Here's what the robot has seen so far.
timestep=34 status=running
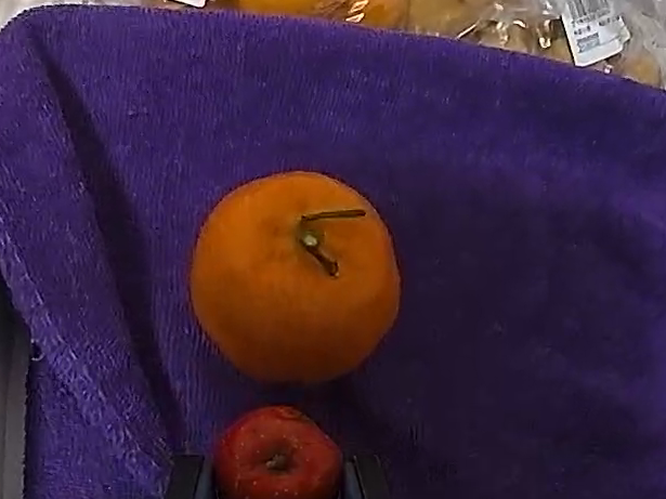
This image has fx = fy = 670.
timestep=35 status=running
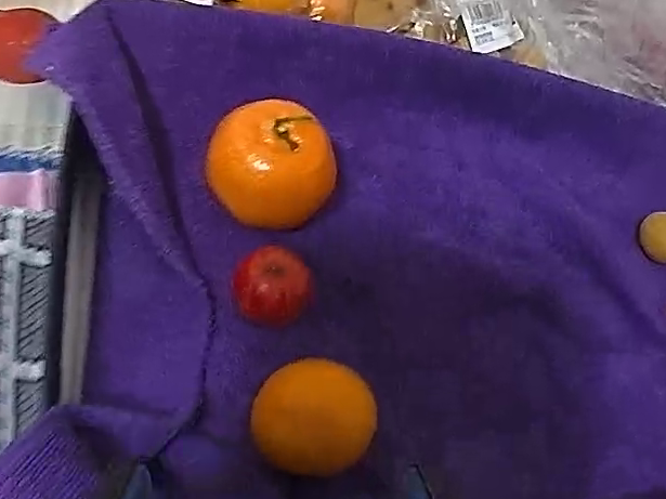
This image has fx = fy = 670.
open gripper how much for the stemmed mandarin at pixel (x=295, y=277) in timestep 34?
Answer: 1.6 in
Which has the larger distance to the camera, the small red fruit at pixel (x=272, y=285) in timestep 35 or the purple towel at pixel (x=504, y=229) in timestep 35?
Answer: the purple towel
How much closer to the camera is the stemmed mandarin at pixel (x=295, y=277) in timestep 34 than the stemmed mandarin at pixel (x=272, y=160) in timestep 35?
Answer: 3.3 in
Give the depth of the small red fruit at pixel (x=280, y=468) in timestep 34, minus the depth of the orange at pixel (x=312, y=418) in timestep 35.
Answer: -2.2 in
